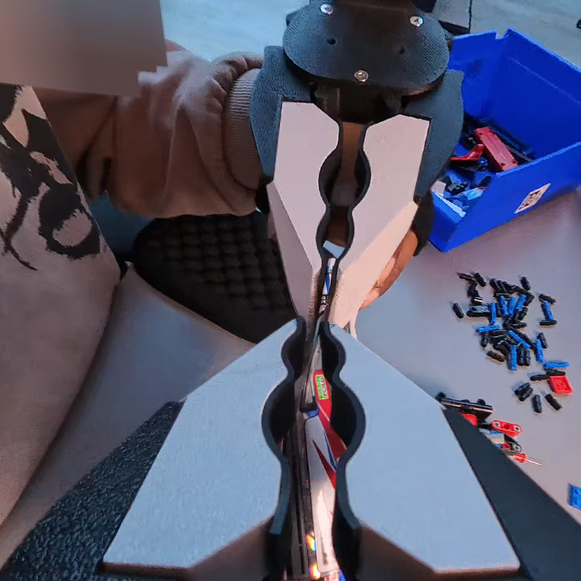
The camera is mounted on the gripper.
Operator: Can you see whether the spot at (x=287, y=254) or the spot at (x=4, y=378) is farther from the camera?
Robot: The spot at (x=4, y=378), by depth.
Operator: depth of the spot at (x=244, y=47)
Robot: It's roughly 236.5 cm from the lens.
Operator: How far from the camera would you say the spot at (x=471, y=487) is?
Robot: The spot at (x=471, y=487) sits about 6.9 cm away.
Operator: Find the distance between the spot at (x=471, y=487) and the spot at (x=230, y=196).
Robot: Somewhere around 31.9 cm.
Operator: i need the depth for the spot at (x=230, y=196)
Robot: Its depth is about 36.1 cm.
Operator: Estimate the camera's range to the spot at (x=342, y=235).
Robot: 24.1 cm from the camera.
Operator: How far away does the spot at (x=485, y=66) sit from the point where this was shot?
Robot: The camera is 61.4 cm from the spot at (x=485, y=66).
